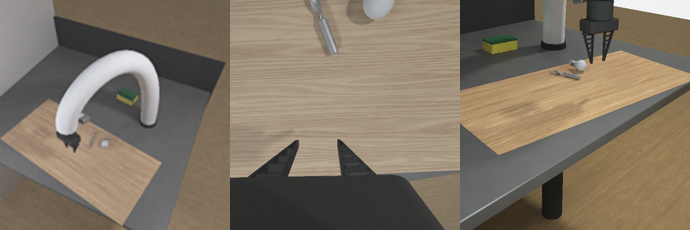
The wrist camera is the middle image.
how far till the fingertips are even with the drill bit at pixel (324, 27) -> Looks like 6.6 centimetres.
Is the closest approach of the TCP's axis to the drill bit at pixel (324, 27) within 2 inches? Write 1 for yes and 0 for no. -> 0
